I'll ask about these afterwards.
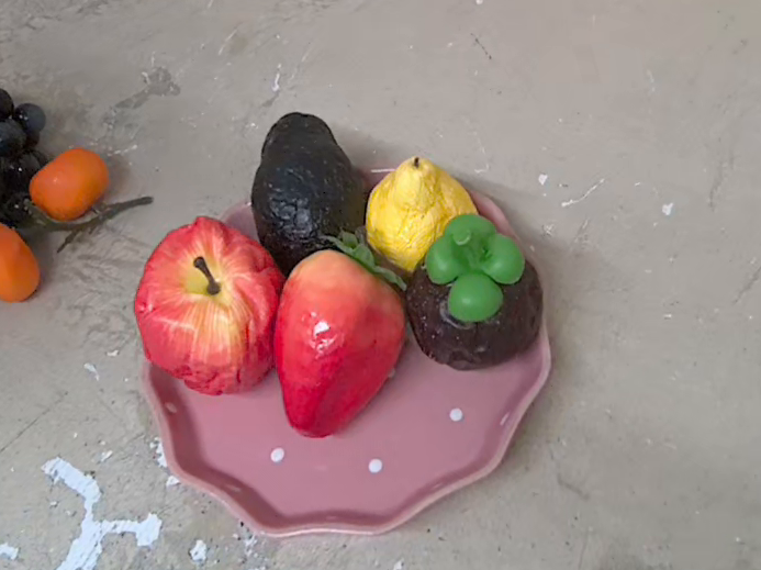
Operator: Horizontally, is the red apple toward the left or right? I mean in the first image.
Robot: left
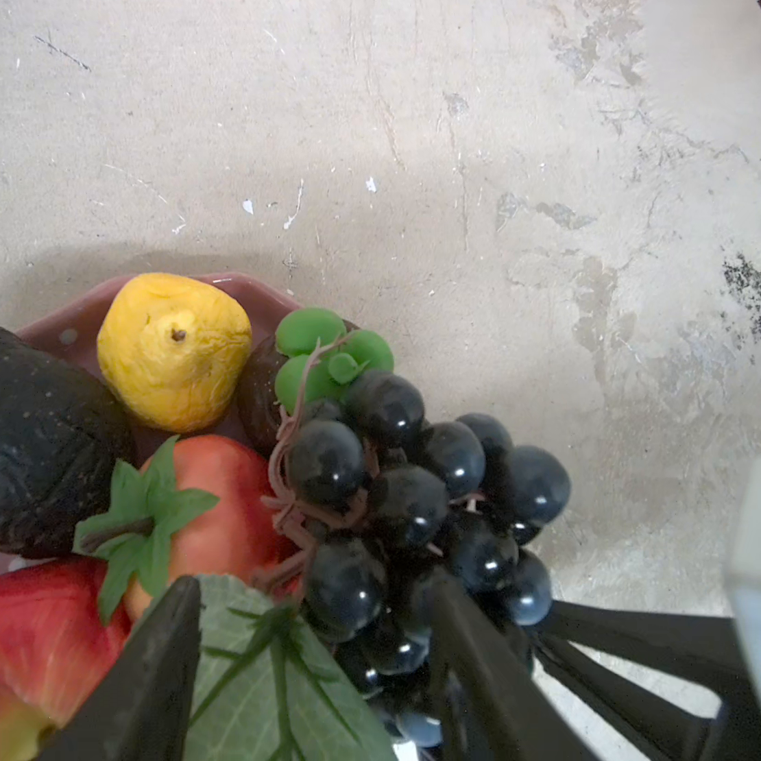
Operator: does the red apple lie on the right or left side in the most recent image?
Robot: left
